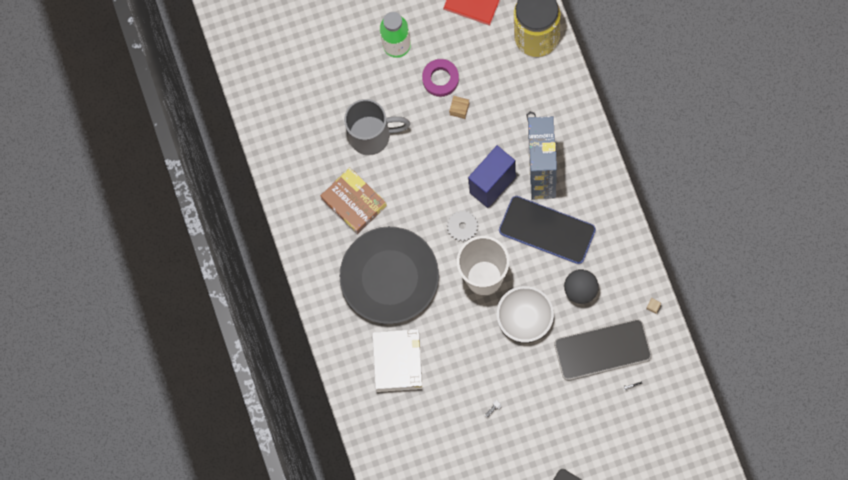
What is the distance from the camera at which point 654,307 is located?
142.75 inches

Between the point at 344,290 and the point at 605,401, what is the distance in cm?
45.6

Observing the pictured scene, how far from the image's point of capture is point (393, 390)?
142.80 inches

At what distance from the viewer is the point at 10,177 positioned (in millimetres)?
4452

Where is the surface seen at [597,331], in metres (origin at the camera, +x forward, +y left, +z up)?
(3.631, -0.279, -0.147)

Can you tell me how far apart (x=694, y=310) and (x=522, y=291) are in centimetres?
77.0

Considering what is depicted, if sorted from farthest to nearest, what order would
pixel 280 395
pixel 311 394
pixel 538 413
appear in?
pixel 311 394 > pixel 280 395 > pixel 538 413

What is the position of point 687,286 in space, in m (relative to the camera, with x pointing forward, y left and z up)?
(4.333, -0.505, -0.089)

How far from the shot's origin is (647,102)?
14.528ft

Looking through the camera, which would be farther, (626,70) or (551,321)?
(626,70)

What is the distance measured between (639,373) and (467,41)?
2.060 ft

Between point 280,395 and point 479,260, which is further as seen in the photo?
point 280,395

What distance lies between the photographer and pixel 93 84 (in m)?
4.49

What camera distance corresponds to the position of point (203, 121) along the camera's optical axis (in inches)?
175.66

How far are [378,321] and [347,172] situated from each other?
0.835ft

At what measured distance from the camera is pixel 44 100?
4488mm

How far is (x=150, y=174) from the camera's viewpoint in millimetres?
4440
